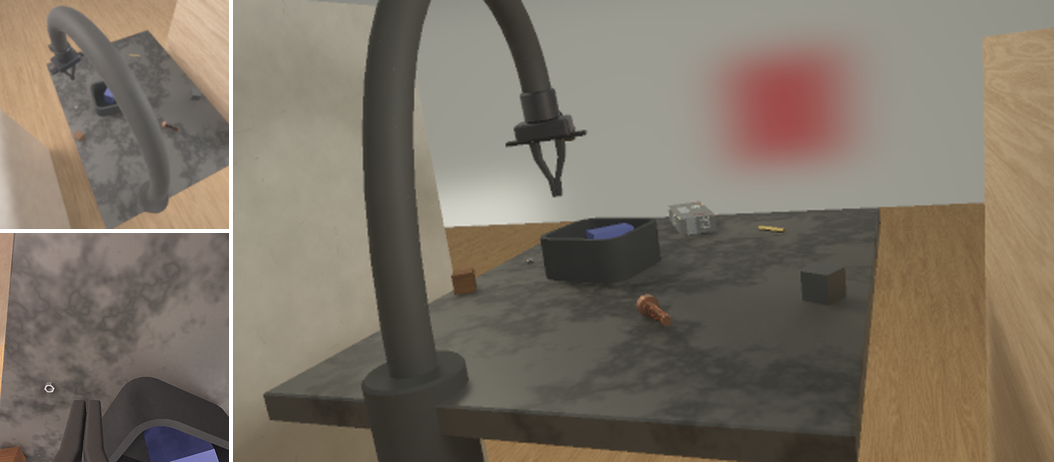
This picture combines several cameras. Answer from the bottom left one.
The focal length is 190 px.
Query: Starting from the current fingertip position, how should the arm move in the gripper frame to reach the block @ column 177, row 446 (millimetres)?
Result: 82 mm right, 97 mm down, 43 mm forward.
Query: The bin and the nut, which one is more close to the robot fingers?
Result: The bin.
